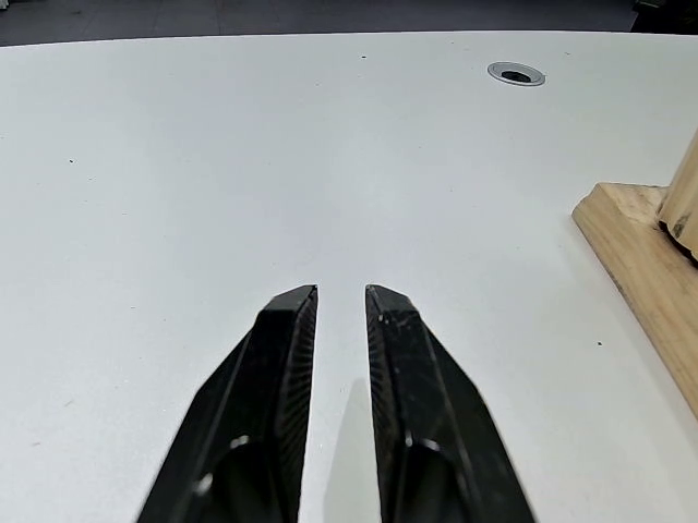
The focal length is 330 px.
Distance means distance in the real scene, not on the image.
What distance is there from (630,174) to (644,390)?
0.182m

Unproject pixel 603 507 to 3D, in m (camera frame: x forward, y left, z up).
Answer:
(0.113, -0.088, -0.079)

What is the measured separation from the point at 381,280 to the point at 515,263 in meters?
0.077

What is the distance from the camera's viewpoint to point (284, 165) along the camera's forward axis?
0.225 metres

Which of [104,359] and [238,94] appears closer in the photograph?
[104,359]

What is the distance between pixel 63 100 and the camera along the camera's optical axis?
255 millimetres

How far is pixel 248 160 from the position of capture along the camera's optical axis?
22.5 centimetres

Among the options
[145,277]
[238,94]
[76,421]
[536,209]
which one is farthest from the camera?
[238,94]

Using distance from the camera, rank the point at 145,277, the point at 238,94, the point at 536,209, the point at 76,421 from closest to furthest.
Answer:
the point at 76,421 → the point at 145,277 → the point at 536,209 → the point at 238,94

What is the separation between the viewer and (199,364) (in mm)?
138

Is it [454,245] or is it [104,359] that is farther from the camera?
[454,245]

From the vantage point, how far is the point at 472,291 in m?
0.169

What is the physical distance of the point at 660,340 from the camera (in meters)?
0.151

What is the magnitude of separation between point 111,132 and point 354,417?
254 millimetres

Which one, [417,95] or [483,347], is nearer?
[483,347]

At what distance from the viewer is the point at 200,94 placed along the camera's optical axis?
0.275m

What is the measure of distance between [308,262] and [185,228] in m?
0.072

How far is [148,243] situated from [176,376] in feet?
0.260

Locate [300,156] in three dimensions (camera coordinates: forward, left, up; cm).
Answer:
(23.1, 3.3, 8.5)

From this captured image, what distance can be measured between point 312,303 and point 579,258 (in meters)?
0.173

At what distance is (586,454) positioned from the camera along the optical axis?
0.406 ft

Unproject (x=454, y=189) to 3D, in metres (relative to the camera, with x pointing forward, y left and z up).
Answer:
(0.221, -0.071, 0.060)

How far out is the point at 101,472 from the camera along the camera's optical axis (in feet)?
0.368
